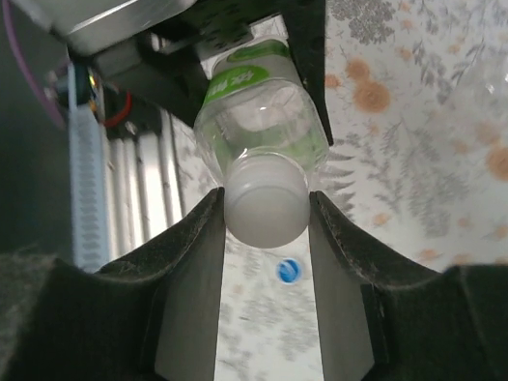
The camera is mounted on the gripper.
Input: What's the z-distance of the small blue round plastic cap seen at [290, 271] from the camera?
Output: 41 centimeters
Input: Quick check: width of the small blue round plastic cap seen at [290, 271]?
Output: 3 centimeters
